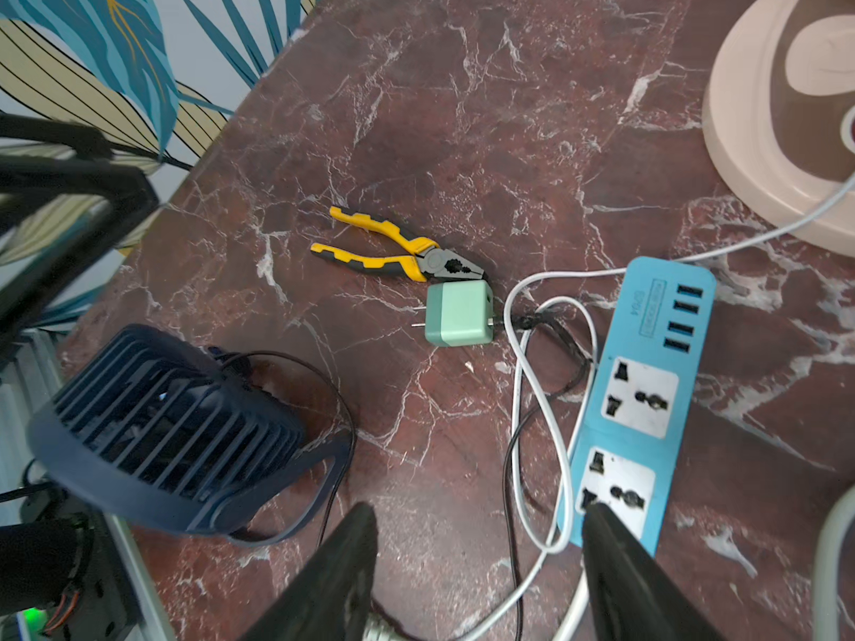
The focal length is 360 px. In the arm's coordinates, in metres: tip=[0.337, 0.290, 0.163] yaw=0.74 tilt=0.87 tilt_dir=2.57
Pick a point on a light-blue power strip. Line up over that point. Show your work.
Light-blue power strip: at (630, 435)
Where the gripper would land: (547, 487)
Gap right in the picture ≈ 0.050 m
Gap up in the picture ≈ 0.027 m
Picture right, in the arm's axes = (cos(yaw), sin(yaw)) = (cos(0.74), sin(0.74)) = (0.738, 0.674)
Picture up, in the arm's axes = (-sin(yaw), cos(yaw)) = (-0.674, 0.738)
Move = gap right · picture right + gap up · picture up = 0.050 · (0.738, 0.674) + 0.027 · (-0.674, 0.738) = (0.019, 0.054) m
Goal = tip + move = (0.337, 0.290) + (0.019, 0.054) = (0.356, 0.344) m
Distance to move = √(0.019² + 0.054²) = 0.057 m
Lined up to begin with (within 0.02 m)? 0.057 ≥ 0.02, so no
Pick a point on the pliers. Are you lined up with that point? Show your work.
Pliers: at (430, 261)
Where the gripper would land: (547, 487)
Gap right in the picture ≈ -0.081 m
Gap up in the picture ≈ 0.155 m
Picture right, in the arm's axes = (cos(yaw), sin(yaw)) = (cos(0.74), sin(0.74)) = (0.738, 0.674)
Picture up, in the arm's axes = (-sin(yaw), cos(yaw)) = (-0.674, 0.738)
Move = gap right · picture right + gap up · picture up = -0.081 · (0.738, 0.674) + 0.155 · (-0.674, 0.738) = (-0.164, 0.060) m
Goal = tip + move = (0.337, 0.290) + (-0.164, 0.060) = (0.173, 0.350) m
Distance to move = √((-0.164)² + 0.060²) = 0.175 m
Lined up (within 0.02 m)? 0.175 ≥ 0.02, so no
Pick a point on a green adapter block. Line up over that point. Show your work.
Green adapter block: at (459, 303)
Where the gripper would land: (547, 487)
Gap right in the picture ≈ -0.051 m
Gap up in the picture ≈ 0.113 m
Picture right, in the arm's axes = (cos(yaw), sin(yaw)) = (cos(0.74), sin(0.74)) = (0.738, 0.674)
Picture up, in the arm's axes = (-sin(yaw), cos(yaw)) = (-0.674, 0.738)
Move = gap right · picture right + gap up · picture up = -0.051 · (0.738, 0.674) + 0.113 · (-0.674, 0.738) = (-0.114, 0.049) m
Goal = tip + move = (0.337, 0.290) + (-0.114, 0.049) = (0.223, 0.339) m
Distance to move = √((-0.114)² + 0.049²) = 0.124 m
Lined up to begin with (within 0.02 m)? 0.124 ≥ 0.02, so no
